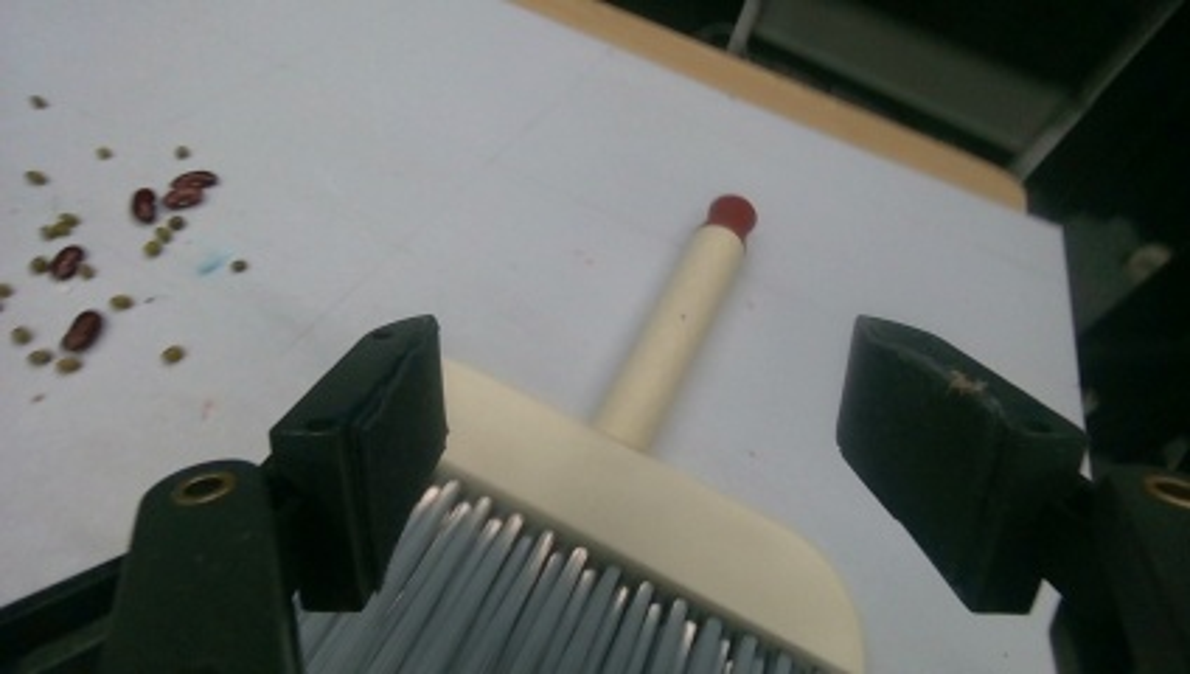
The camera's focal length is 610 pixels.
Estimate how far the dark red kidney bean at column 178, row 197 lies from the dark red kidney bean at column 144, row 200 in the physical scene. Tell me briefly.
Approximately 1.1cm.

